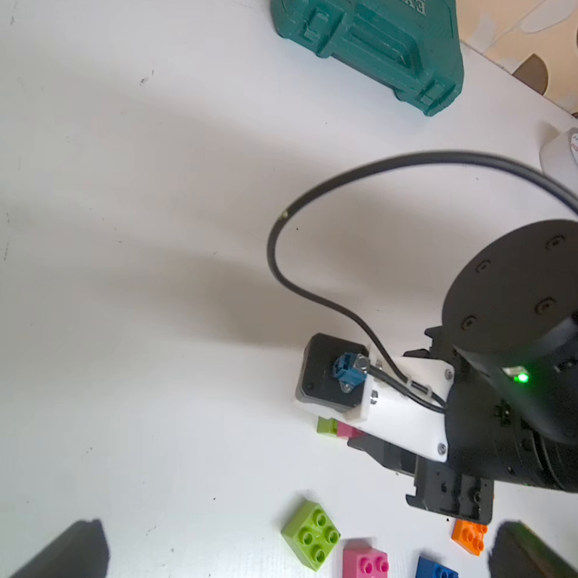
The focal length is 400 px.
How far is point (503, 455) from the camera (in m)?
0.209
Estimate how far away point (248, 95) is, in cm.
37.7
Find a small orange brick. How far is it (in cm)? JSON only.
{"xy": [463, 536], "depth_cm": 38.1}
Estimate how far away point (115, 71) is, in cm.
31.6
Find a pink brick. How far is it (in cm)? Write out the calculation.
Position in the image: (365, 561)
Edge pixels: (343, 575), (387, 575)
Size in the image = 387 − 343 = 44 px
True size ≈ 3.6 cm
Distance = focal length × true size ÷ size in the image = 400 × 3.6 ÷ 44 = 32.7 cm
